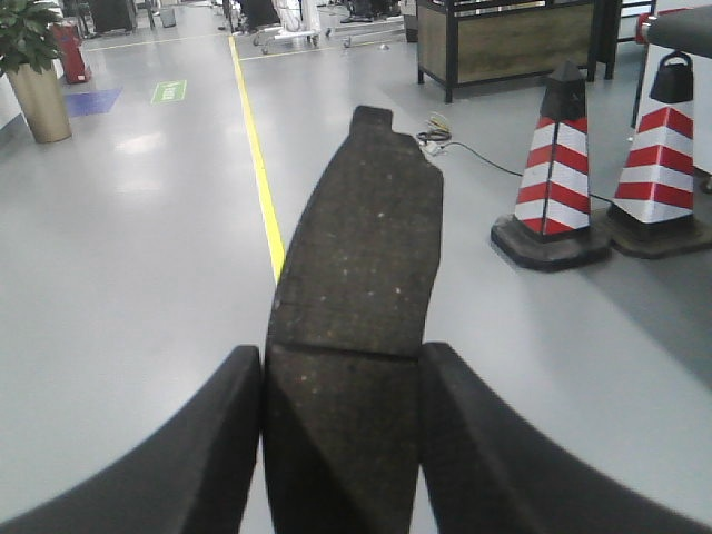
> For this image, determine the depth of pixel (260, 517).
3.9 feet
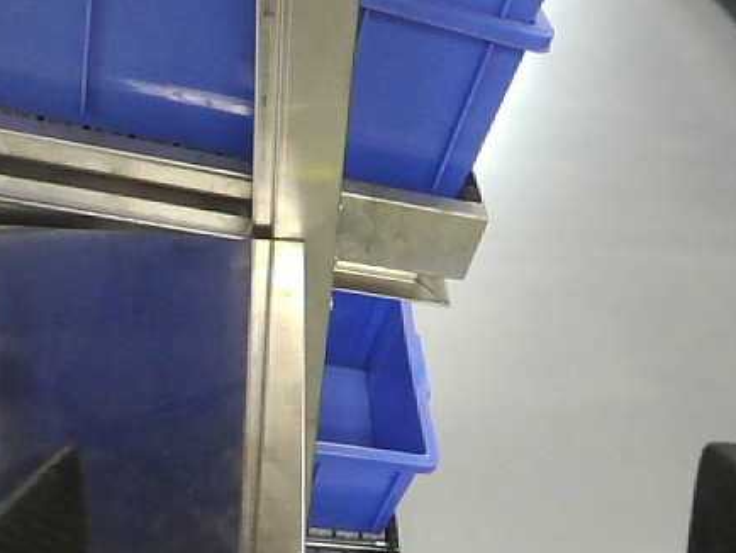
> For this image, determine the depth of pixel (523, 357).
6.0 feet
